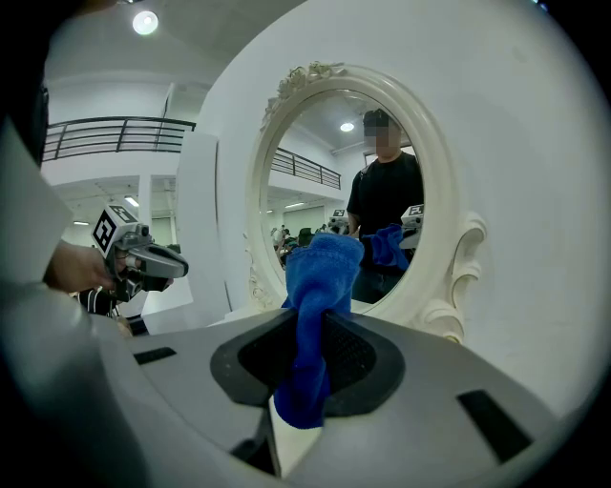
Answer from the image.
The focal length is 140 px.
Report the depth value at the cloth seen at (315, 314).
About 9.5 cm from the camera.
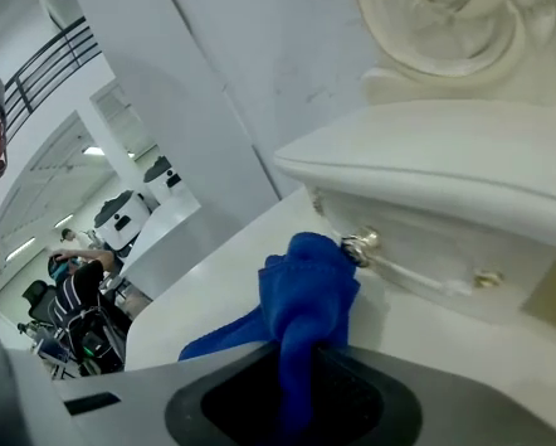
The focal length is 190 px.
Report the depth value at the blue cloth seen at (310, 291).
About 9.5 cm from the camera.
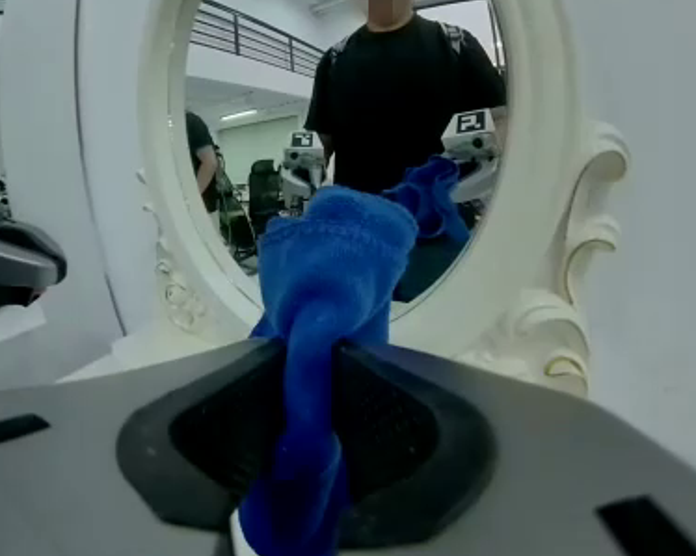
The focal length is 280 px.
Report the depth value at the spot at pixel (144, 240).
About 55.5 cm from the camera.
